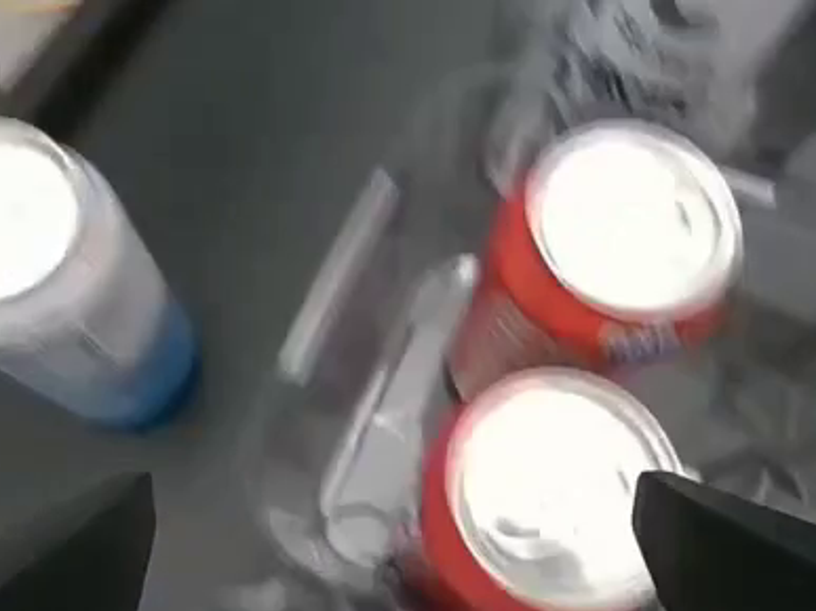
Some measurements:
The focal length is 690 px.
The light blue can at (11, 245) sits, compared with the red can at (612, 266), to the left in the photo.
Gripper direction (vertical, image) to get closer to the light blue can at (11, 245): up.
